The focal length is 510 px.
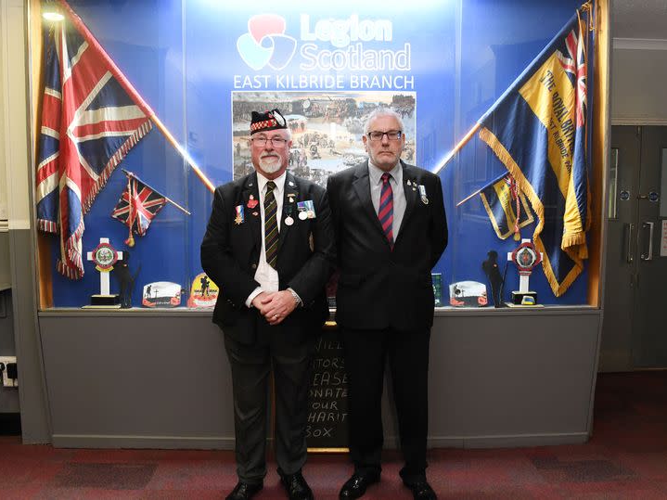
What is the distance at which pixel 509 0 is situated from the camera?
280 centimetres

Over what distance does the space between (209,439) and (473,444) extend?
147 cm

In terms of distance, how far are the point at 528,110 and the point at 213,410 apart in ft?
7.85

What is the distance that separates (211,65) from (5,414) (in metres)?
2.35

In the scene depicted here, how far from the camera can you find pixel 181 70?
281cm

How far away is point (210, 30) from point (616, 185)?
10.9ft

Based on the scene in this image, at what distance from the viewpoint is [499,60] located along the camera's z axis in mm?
2822

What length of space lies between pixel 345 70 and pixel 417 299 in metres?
1.36

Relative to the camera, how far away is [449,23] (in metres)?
2.82

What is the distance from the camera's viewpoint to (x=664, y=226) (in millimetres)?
4207

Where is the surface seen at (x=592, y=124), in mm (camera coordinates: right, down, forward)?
(1436, -695, 2812)

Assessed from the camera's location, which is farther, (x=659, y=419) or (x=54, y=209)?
(x=659, y=419)

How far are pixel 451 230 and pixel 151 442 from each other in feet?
6.71

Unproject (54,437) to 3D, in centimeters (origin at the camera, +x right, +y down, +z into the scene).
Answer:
(-154, 103, 284)

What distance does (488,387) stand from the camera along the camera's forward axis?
2.82 meters

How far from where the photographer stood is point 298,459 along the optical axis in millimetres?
2358

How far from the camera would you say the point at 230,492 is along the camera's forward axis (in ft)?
8.02

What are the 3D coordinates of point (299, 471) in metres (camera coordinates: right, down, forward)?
(-0.16, 1.02, 2.36)

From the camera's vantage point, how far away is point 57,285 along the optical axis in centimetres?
287
